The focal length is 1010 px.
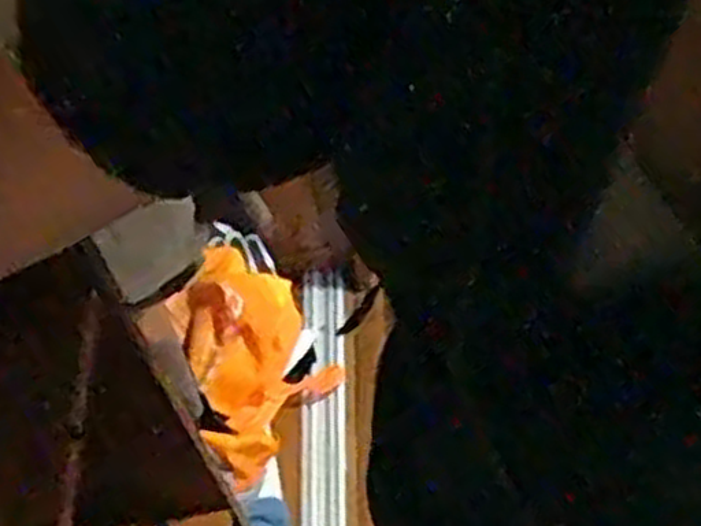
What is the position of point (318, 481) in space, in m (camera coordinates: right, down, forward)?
(-0.044, 0.296, 1.377)

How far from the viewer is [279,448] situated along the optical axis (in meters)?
1.38

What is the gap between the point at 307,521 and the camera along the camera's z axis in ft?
4.42

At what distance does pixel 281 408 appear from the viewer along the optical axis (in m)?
1.40

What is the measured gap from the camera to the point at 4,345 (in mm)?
663

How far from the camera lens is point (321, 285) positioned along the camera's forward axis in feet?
5.01

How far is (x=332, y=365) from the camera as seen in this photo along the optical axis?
144.3 cm

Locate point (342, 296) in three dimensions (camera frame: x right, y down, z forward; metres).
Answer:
(-0.012, 0.051, 1.539)

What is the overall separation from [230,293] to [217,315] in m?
0.03

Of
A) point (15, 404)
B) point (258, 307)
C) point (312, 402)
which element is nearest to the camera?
point (15, 404)

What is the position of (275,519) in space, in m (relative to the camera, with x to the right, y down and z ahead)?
(-0.099, 0.341, 1.351)

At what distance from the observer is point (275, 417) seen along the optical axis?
1.39 meters

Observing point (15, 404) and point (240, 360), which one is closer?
point (15, 404)

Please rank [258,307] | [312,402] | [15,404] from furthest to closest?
[312,402] > [258,307] > [15,404]

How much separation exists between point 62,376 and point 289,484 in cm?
72.4

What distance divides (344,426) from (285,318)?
197mm

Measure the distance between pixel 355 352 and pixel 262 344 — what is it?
0.584 feet

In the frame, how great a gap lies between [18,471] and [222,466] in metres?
0.63

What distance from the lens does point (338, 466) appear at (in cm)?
138.8

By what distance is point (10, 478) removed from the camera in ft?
2.28

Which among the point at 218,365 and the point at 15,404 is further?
the point at 218,365

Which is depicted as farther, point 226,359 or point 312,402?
point 312,402

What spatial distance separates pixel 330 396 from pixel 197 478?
46.1 centimetres
